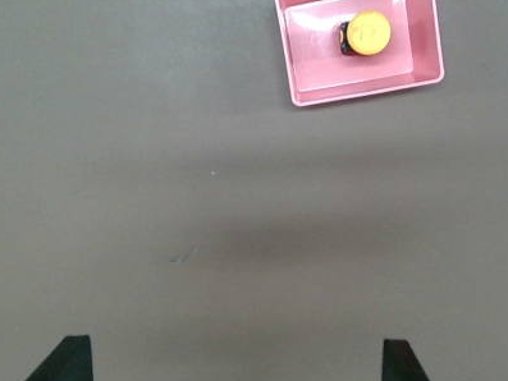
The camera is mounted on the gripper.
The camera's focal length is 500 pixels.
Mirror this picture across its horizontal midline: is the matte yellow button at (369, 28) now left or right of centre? right
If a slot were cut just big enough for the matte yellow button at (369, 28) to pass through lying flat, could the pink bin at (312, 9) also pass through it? no
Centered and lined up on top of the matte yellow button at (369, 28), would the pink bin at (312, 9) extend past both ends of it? yes
